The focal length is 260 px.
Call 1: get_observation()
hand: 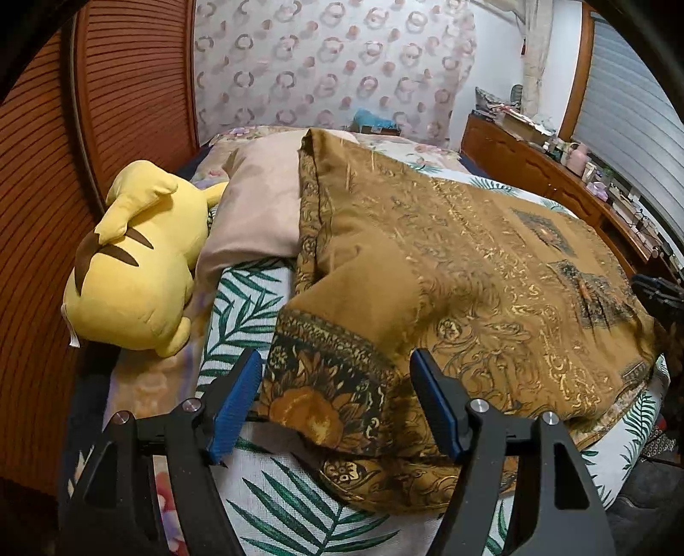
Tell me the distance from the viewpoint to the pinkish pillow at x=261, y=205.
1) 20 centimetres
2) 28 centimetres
1) 20 centimetres
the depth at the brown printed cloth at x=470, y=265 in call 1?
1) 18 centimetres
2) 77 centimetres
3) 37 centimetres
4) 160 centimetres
1) 18 centimetres
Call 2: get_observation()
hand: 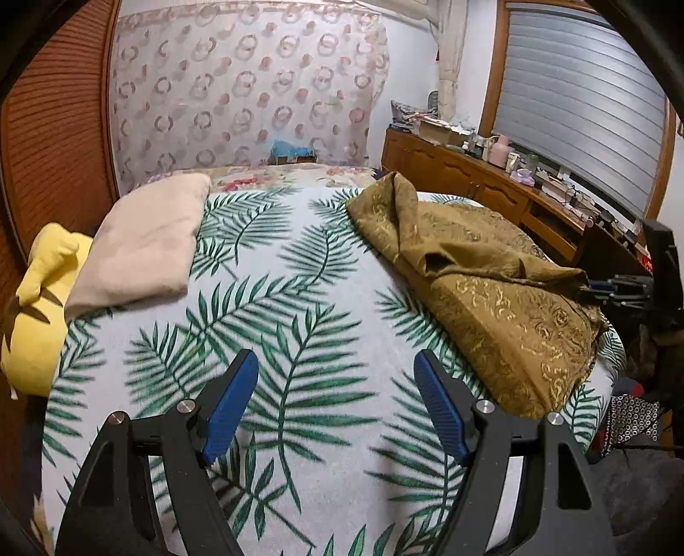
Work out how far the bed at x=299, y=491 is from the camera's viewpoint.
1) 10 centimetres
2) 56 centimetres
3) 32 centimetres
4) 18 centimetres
1) 10 centimetres
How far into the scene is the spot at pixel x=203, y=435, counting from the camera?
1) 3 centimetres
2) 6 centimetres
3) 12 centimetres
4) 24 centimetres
2) 6 centimetres
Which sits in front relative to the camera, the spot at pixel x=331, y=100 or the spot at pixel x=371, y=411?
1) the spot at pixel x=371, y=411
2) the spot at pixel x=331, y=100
1) the spot at pixel x=371, y=411
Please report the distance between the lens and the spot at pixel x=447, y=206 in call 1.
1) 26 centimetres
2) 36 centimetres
1) 26 centimetres
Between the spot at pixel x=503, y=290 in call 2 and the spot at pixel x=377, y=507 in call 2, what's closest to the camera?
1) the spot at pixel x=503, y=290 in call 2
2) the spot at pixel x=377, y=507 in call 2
2) the spot at pixel x=377, y=507 in call 2
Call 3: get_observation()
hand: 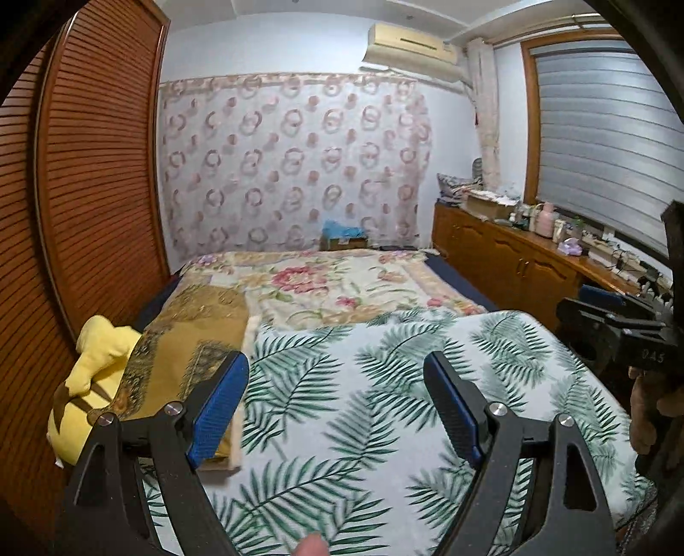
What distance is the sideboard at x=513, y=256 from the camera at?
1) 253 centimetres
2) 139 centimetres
2) 139 centimetres
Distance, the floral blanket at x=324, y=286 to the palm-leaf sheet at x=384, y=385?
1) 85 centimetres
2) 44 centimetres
1) 85 centimetres
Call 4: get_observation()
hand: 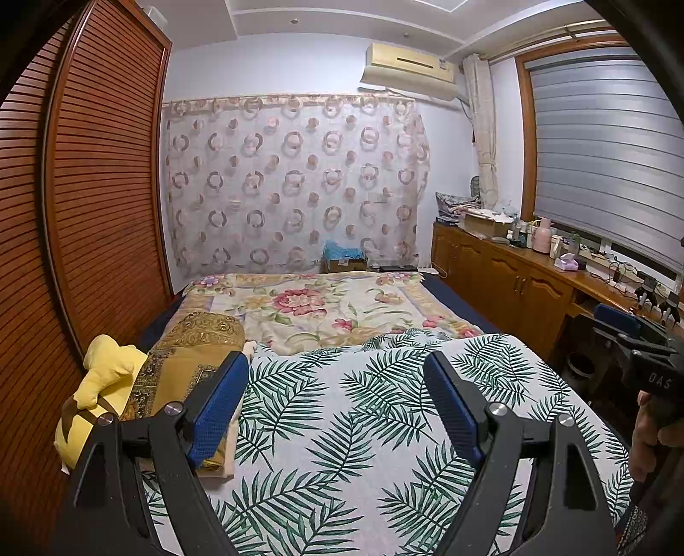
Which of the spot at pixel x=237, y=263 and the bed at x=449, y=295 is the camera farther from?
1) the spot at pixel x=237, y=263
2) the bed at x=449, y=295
1) the spot at pixel x=237, y=263
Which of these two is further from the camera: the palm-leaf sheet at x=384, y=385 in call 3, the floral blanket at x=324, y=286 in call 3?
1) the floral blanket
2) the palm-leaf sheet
1) the floral blanket
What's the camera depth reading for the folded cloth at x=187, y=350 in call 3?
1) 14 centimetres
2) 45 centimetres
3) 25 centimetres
3) 25 centimetres
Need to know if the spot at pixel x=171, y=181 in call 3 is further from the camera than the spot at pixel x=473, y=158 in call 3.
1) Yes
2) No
2) No
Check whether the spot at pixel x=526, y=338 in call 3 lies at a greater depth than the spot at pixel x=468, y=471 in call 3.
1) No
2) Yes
2) Yes
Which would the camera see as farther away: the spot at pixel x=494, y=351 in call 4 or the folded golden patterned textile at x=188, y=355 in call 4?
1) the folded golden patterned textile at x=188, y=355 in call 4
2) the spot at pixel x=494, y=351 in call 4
2) the spot at pixel x=494, y=351 in call 4
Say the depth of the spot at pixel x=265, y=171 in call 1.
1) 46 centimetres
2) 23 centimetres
2) 23 centimetres
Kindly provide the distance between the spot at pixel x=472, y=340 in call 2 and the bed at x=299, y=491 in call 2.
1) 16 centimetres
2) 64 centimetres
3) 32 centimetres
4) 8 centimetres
1) 16 centimetres
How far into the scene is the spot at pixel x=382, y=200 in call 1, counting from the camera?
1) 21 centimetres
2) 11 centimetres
1) 21 centimetres
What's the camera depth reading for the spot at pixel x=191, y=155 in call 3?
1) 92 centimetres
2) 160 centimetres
2) 160 centimetres
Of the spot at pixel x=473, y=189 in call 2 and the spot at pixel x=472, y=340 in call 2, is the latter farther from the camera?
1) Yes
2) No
2) No
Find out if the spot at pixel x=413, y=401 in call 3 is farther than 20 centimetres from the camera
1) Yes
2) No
1) Yes
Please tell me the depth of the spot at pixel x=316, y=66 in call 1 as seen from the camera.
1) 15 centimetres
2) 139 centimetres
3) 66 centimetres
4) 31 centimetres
2) 139 centimetres
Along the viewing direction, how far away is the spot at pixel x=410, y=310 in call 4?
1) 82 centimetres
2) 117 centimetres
2) 117 centimetres
